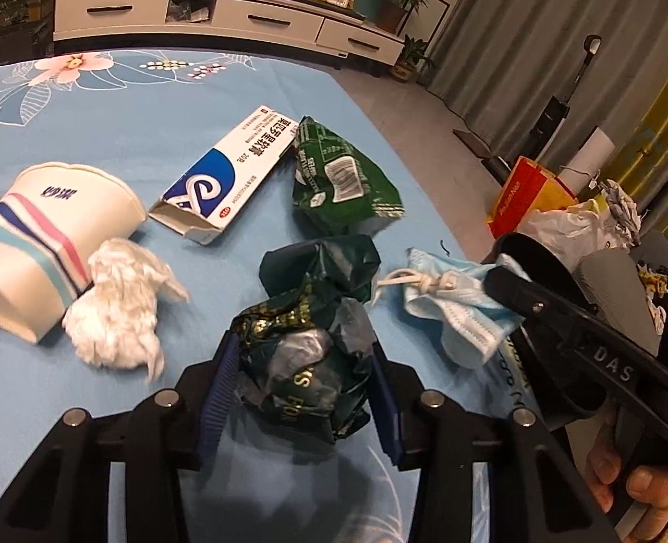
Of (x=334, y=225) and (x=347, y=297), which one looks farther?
(x=334, y=225)

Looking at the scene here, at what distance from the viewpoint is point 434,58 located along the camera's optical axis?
2107 mm

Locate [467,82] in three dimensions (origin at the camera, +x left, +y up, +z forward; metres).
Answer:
(-1.059, 1.402, 1.980)

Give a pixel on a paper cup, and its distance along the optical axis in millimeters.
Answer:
(45, 241), 89 millimeters

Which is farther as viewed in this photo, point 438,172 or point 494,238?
point 438,172

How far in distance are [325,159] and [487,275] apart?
4.57 inches

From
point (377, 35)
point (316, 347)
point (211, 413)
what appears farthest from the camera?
point (377, 35)

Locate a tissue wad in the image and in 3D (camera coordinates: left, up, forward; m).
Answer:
[118,309], at (0.083, -0.016, 0.104)

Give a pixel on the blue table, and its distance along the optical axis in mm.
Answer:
[112, 142], 180 mm

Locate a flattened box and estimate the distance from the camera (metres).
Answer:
(221, 179), 0.172 metres

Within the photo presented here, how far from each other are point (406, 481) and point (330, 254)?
12.2 centimetres

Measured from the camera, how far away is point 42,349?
9.8cm

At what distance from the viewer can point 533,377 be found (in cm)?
21.2

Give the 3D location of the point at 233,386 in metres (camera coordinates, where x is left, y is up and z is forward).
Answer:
(0.033, -0.039, 0.099)

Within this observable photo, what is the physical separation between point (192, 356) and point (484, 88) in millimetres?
2500

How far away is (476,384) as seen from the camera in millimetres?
189

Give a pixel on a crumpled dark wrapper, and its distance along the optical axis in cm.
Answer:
(311, 356), 9.8 cm

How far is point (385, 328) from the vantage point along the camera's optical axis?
0.185 metres

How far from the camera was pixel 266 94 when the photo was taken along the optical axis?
0.966 feet

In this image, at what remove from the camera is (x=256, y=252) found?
0.589 feet

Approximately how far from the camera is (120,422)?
0.063m

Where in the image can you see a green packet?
[341, 179]

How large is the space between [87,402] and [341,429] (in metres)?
0.106
